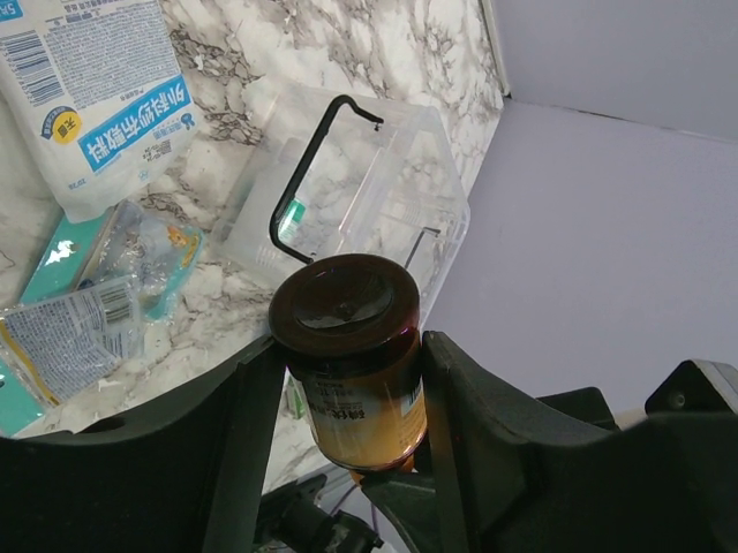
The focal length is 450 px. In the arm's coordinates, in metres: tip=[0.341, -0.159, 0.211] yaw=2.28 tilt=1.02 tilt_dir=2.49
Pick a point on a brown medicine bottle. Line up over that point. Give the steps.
Brown medicine bottle: at (344, 316)
Going straight down, the gripper lands at: (32, 191)
Offset right in the image: about -0.009 m (as if seen from straight overhead; perspective puts the point's pixel right of the landing spot)
Offset up in the image: about 0.020 m (as if seen from straight overhead; perspective puts the point's pixel below the landing spot)
Image right, in the arm's axes = (cos(yaw), sin(yaw)) = (cos(2.28), sin(2.28)) = (-0.651, 0.759)
Image up, in the arm's axes = (-sin(yaw), cos(yaw)) = (-0.759, -0.651)
Move = offset right * image right + offset up * image up = -0.009 * (-0.651, 0.759) + 0.020 * (-0.759, -0.651) = (-0.009, -0.020) m
Target = tip + move = (0.341, -0.159) + (-0.009, -0.020) = (0.332, -0.179) m
Distance to move = sqrt((-0.009)^2 + (-0.020)^2) = 0.022 m
Lined up already (within 0.02 m)? 0.022 >= 0.02, so no
